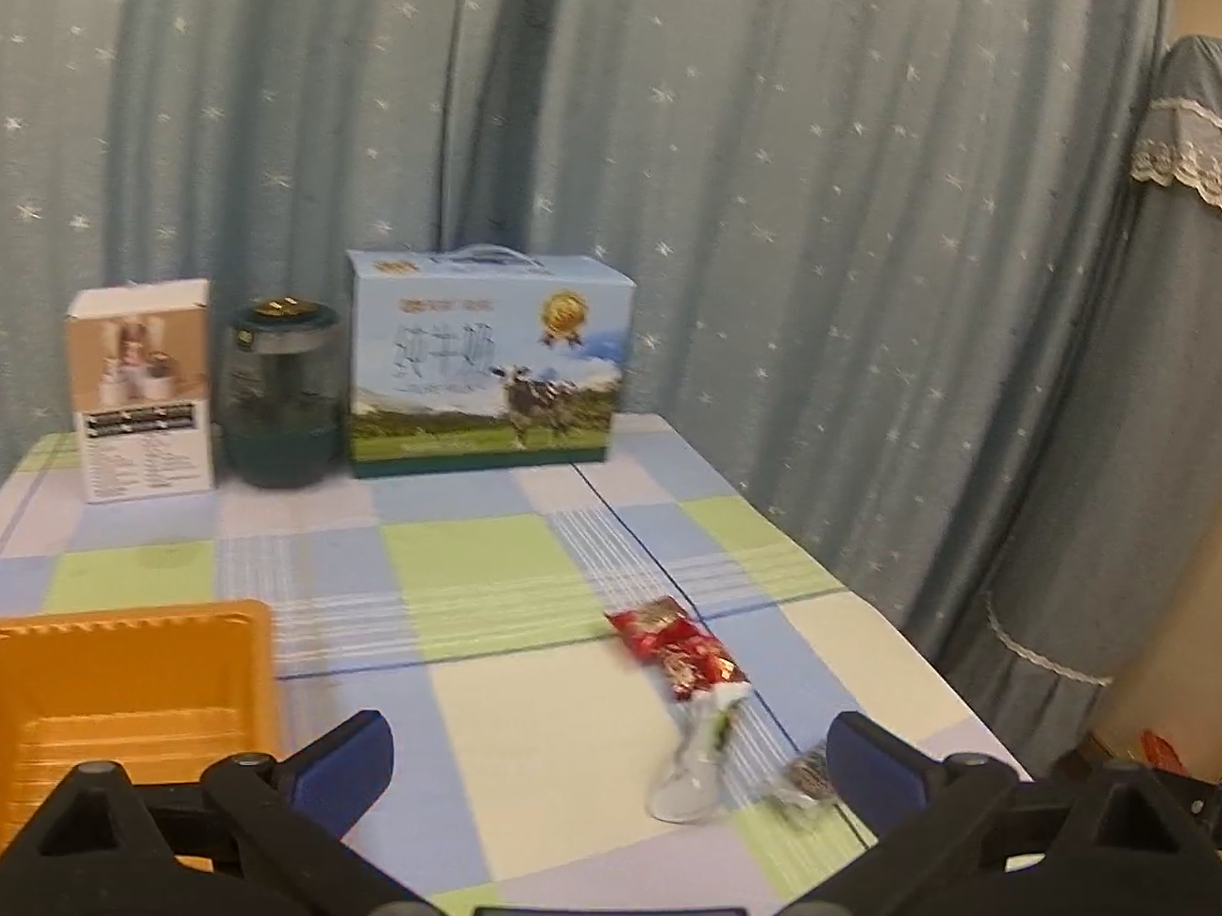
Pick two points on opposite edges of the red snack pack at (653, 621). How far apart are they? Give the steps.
True span ~ 5.1 cm
Edges: (623, 640), (680, 606)
Span in the image = sqrt((680 - 623)**2 + (640 - 606)**2) = 66 px
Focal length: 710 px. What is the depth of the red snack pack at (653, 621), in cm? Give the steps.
Distance = focal length * true span / span in the image = 710 * 5.1 / 66 = 54.9 cm
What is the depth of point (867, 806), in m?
0.108
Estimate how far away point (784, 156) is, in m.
0.838
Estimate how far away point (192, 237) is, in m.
0.640
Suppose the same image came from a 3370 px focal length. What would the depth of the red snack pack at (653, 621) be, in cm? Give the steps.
Distance = focal length * true span / span in the image = 3370 * 5.1 / 66 = 260.4 cm
